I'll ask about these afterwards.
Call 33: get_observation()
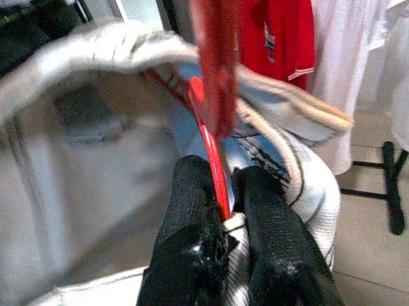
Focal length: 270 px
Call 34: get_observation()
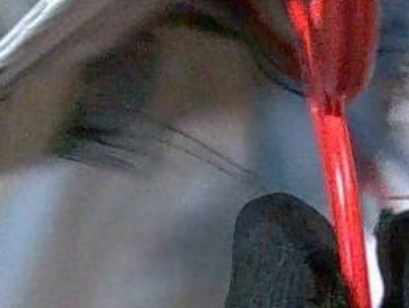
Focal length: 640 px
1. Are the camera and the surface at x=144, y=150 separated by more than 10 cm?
yes
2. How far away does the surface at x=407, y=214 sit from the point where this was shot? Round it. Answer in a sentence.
The range from the camera to the surface at x=407, y=214 is 8 cm.
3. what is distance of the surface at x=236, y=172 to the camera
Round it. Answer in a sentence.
The camera sees the surface at x=236, y=172 at a depth of 15 cm.
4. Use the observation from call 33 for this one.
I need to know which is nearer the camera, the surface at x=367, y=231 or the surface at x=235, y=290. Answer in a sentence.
Of the surface at x=367, y=231 and the surface at x=235, y=290, the one in front from the camera's view is the surface at x=235, y=290.
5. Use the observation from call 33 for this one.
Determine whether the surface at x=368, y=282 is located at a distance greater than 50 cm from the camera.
yes
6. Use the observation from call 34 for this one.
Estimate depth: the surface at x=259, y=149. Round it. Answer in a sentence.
Measured from the camera, the surface at x=259, y=149 is 15 cm away.
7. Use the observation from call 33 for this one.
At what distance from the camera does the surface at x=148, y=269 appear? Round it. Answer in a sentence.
Judging by eye, the surface at x=148, y=269 is 6 cm from the camera.
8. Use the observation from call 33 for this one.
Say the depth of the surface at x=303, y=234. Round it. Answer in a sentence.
The z-distance from the camera to the surface at x=303, y=234 is 6 cm.
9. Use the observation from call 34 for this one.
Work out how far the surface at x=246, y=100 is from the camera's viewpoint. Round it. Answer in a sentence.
The camera sees the surface at x=246, y=100 at a depth of 15 cm.
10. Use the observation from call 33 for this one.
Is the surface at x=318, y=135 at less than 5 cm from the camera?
no
